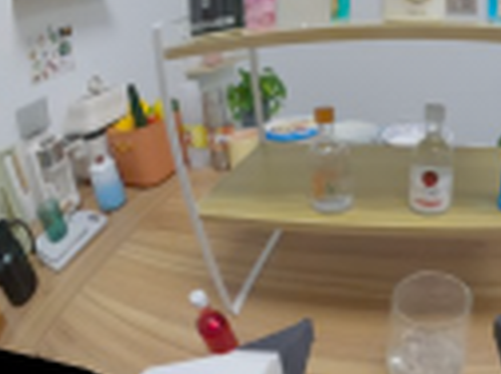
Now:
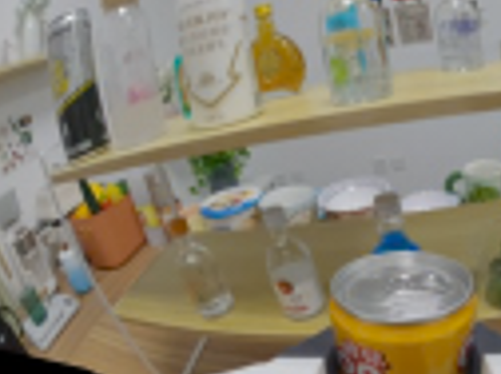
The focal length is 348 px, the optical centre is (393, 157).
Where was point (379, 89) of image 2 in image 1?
out of view
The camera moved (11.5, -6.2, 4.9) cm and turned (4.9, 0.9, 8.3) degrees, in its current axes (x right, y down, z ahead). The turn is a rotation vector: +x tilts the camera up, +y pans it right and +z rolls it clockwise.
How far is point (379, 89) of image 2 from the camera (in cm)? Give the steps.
In image 1: out of view, so can't triangulate
Depth by eye ≈ 20.3 cm
